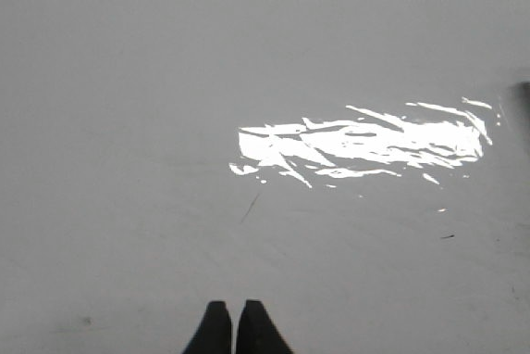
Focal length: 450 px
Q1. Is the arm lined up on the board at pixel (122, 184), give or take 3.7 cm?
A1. No.

